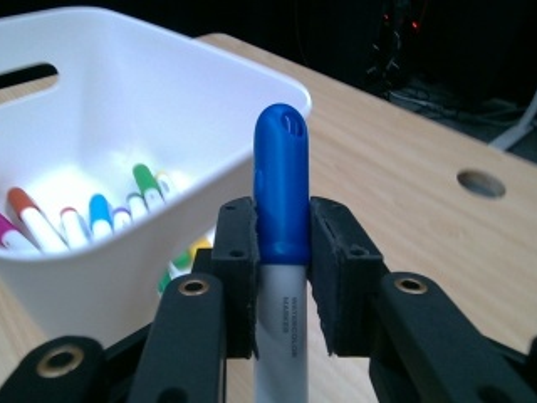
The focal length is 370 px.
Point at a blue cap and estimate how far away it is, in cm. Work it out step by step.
Location: (279, 130)
Edges: (253, 185), (307, 184)
Size in the image = √((307 - 253)² + (185 - 184)²) = 54 px
True size ≈ 1.6 cm
Depth = focal length × true size / size in the image = 370 × 1.6 / 54 = 11.0 cm
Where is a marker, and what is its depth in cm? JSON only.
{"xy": [42, 230], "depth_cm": 29.8}
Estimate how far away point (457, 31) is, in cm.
173.6
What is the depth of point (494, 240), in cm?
33.1
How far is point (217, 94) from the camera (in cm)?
27.5
